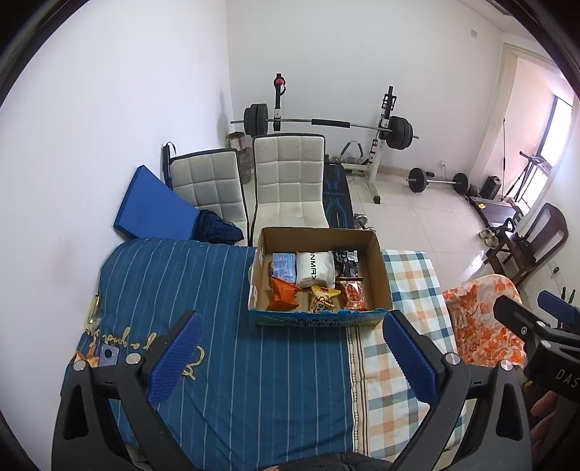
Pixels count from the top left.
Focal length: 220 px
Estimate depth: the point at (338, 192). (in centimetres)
179.9 cm

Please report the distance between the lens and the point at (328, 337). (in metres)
0.529 m

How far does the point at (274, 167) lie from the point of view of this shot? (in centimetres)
117.0 cm

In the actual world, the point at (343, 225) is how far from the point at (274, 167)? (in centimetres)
71.8 cm

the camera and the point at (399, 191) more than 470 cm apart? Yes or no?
No

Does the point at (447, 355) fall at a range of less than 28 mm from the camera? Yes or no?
No

